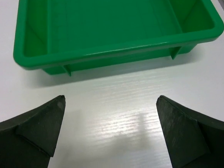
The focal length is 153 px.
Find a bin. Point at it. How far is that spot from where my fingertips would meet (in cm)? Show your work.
Where the fingertips would meet: pixel (110, 99), depth ≈ 14.9 cm
Bin: pixel (114, 54), depth ≈ 17.2 cm
Forward = object depth - fingertip depth = 17.2 - 14.9 = 2.3 cm
Right of the fingertips ≈ 0.4 cm
Down from the fingertips ≈ -4.7 cm
Distance = √(forward² + right² + down²) = √(2.3² + 0.4² + (-4.7)²) = 5.2 cm
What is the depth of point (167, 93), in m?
0.204
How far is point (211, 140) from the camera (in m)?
0.068
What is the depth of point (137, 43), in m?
0.172
